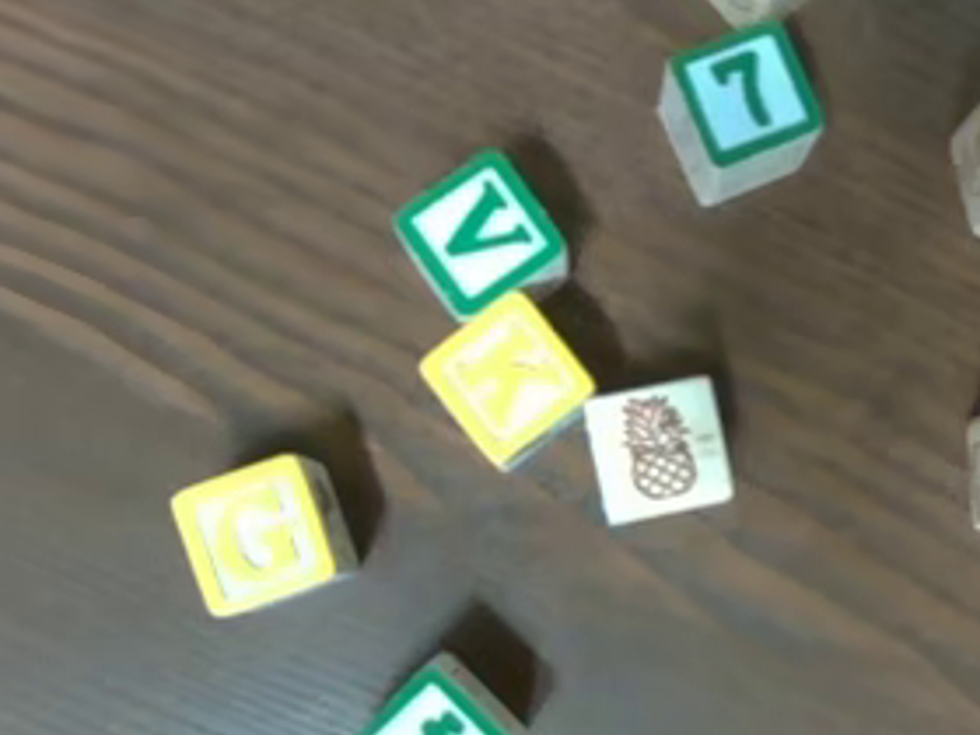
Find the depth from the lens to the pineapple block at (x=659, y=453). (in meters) 0.266 m
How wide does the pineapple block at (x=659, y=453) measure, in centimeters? 3.1 cm
